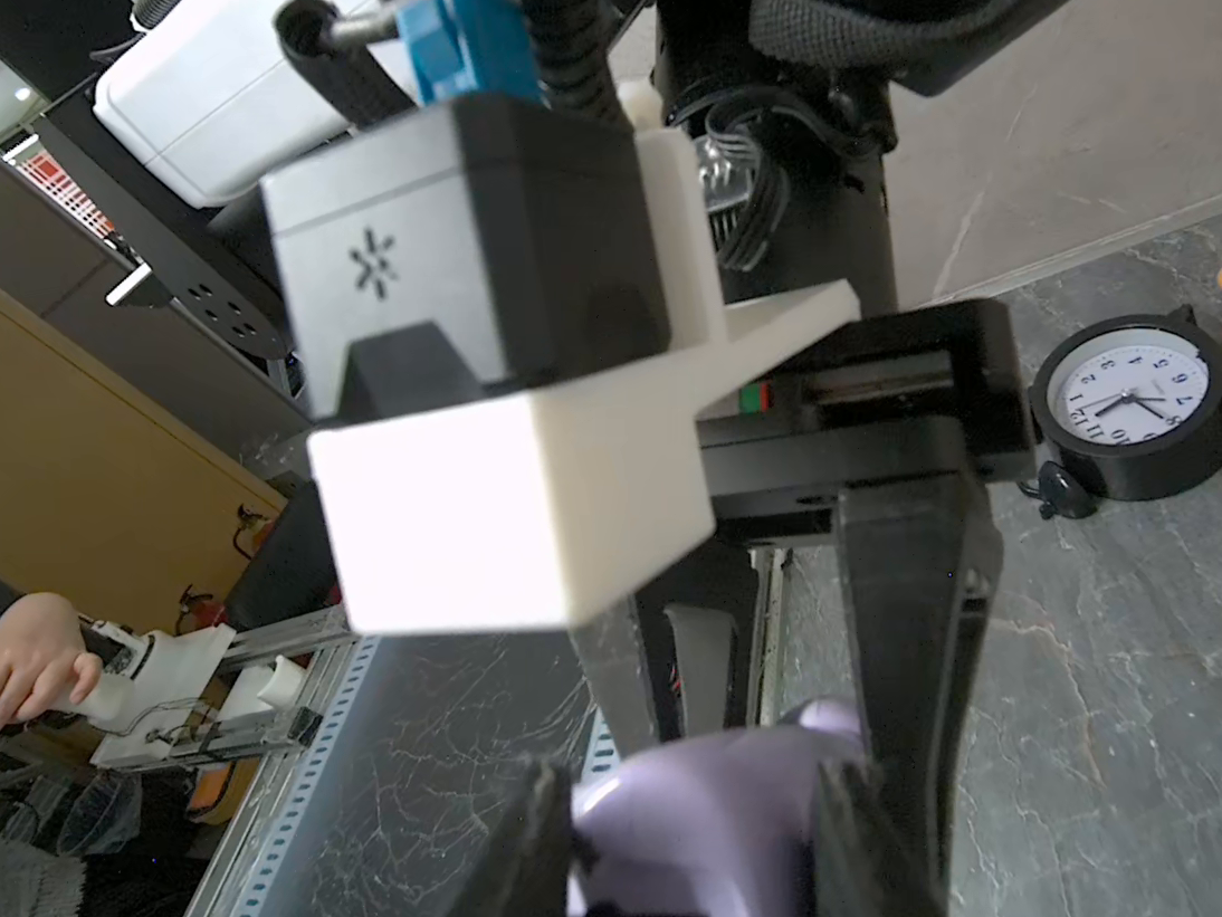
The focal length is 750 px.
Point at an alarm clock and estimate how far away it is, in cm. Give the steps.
Pixel: (1137, 393)
Edges: (1109, 320), (1152, 498)
Size in the image = √((1152 - 1109)² + (498 - 320)²) = 183 px
Real size ≈ 10.9 cm
Distance from the camera = focal length × real size / size in the image = 750 × 10.9 / 183 = 44.7 cm
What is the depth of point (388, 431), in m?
0.07
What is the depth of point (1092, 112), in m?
0.58
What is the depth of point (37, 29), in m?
0.66
